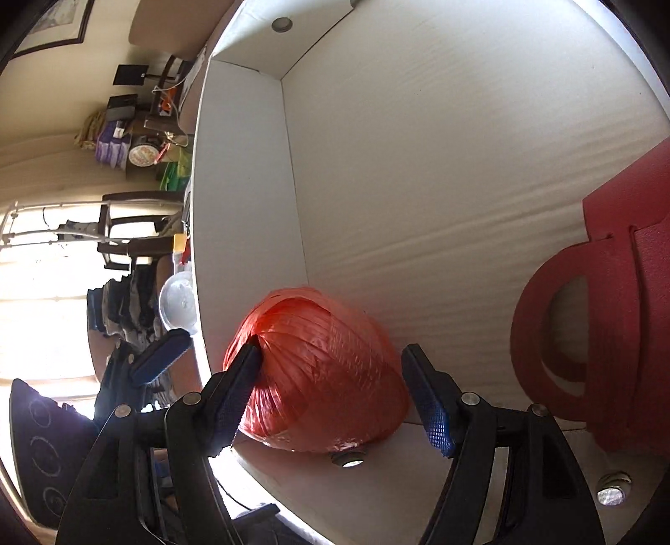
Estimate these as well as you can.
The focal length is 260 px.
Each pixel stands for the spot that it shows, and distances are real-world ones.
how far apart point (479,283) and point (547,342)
2.2 in
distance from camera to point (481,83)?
3.8 in
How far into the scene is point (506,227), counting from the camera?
4.1 in
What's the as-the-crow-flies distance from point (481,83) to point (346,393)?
7.4 in
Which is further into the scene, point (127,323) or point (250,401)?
point (127,323)
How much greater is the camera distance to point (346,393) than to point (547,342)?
1.8 in
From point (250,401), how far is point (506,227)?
6.2 in
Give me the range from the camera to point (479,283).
4.7 in
